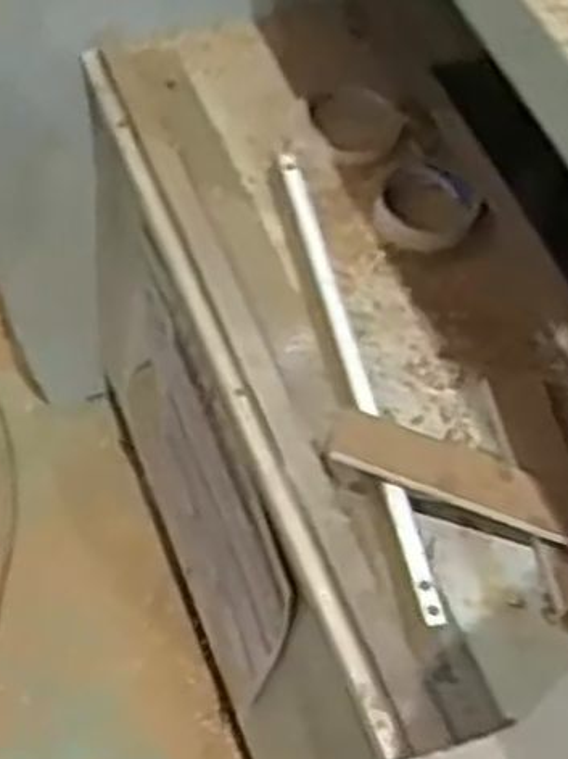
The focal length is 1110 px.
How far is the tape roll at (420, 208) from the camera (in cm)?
92.6
